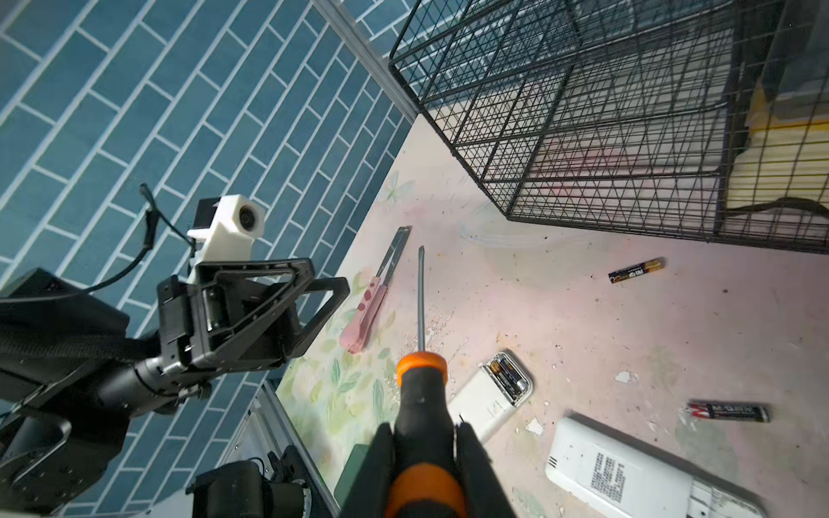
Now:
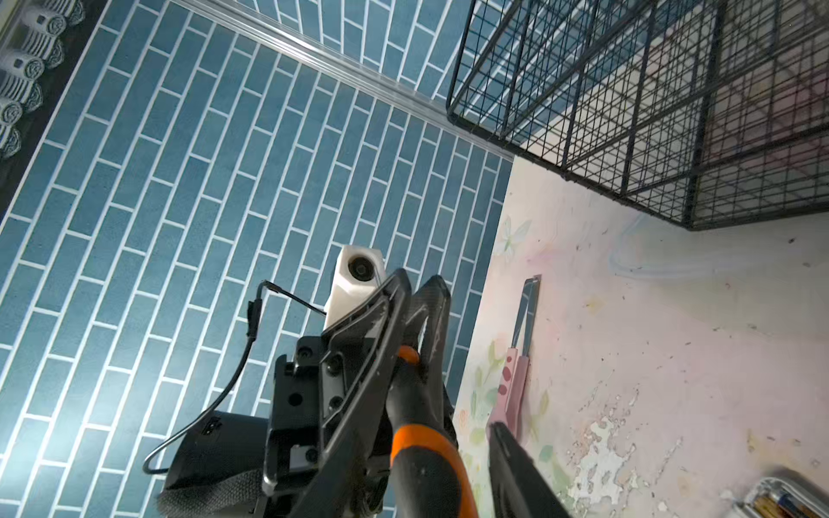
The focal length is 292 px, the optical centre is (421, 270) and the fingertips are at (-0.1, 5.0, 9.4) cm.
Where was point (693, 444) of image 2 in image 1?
[472, 340]
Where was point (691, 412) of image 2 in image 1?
[477, 323]
